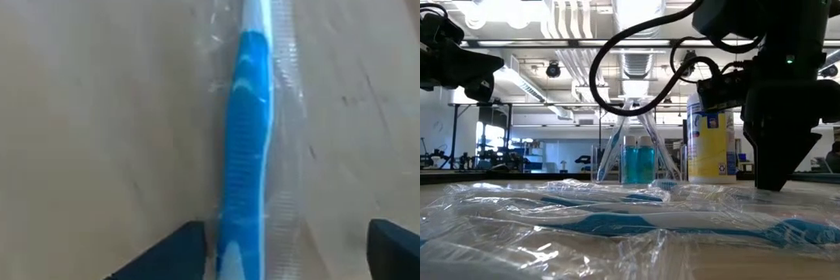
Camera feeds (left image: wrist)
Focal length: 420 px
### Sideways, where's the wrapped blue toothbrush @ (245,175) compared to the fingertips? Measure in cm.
I need to move sideways to line up with the wrapped blue toothbrush @ (245,175), and the move is 1.2 centimetres left.

